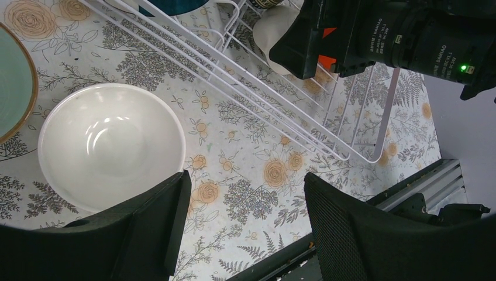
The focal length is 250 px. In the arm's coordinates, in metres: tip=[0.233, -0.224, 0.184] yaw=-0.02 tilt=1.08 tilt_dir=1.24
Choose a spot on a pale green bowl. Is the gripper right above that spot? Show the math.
Pale green bowl: pixel (17, 70)
Spot straight below the gripper: (174, 174)
Gap right in the image ≈ -0.138 m
Gap up in the image ≈ 0.080 m
Image right, in the arm's axes = (cos(yaw), sin(yaw)) = (cos(-0.02), sin(-0.02)) = (1.000, -0.020)
Image up, in the arm's axes = (-sin(yaw), cos(yaw)) = (0.020, 1.000)
Move = gap right × image right + gap up × image up = -0.138 × (1.000, -0.020) + 0.080 × (0.020, 1.000) = (-0.136, 0.083) m
Target = tip + move = (0.233, -0.224) + (-0.136, 0.083) = (0.097, -0.141) m
Distance to move = √((-0.136)² + 0.083²) = 0.159 m
Lined up (within 0.02 m)? 0.159 ≥ 0.02, so no
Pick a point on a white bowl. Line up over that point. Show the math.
White bowl: pixel (112, 143)
Spot straight below the gripper: (174, 174)
Gap right in the image ≈ -0.068 m
Gap up in the image ≈ 0.033 m
Image right, in the arm's axes = (cos(yaw), sin(yaw)) = (cos(-0.02), sin(-0.02)) = (1.000, -0.020)
Image up, in the arm's axes = (-sin(yaw), cos(yaw)) = (0.020, 1.000)
Move = gap right × image right + gap up × image up = -0.068 × (1.000, -0.020) + 0.033 × (0.020, 1.000) = (-0.067, 0.034) m
Target = tip + move = (0.233, -0.224) + (-0.067, 0.034) = (0.166, -0.190) m
Distance to move = √((-0.067)² + 0.034²) = 0.075 m
Lined up before the move (within 0.02 m)? 0.075 ≥ 0.02, so no
